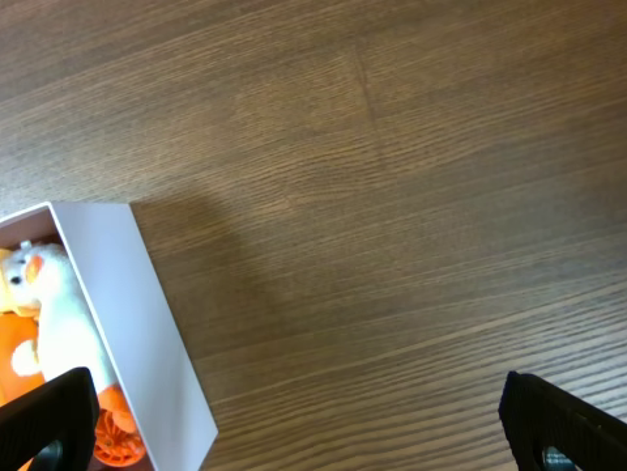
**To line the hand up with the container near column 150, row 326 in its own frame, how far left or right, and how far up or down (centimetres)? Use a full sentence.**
In the tool frame, pointing the fingers straight at the container near column 150, row 326 calls for a shift of 10.9 cm left and 10.6 cm down.

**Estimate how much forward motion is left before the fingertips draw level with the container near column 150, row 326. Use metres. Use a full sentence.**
Depth-wise, along the approach, the container near column 150, row 326 lies in front of the fingers by 0.164 m.

